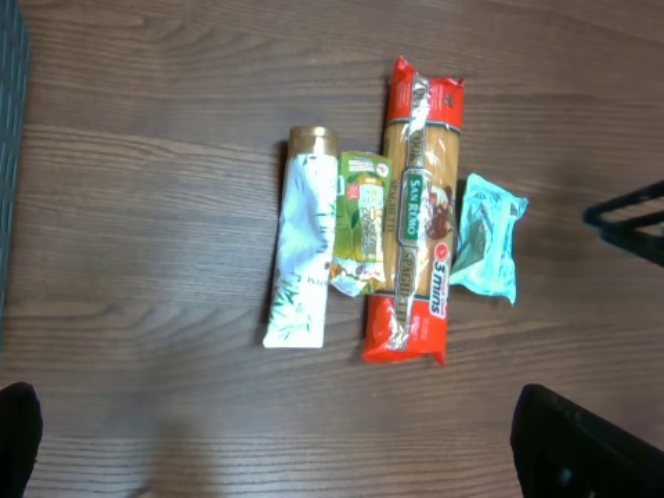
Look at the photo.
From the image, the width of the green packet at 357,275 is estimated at 1.7 inches.
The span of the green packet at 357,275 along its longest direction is 5.5 inches.
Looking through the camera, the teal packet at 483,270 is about 18.3 inches away.
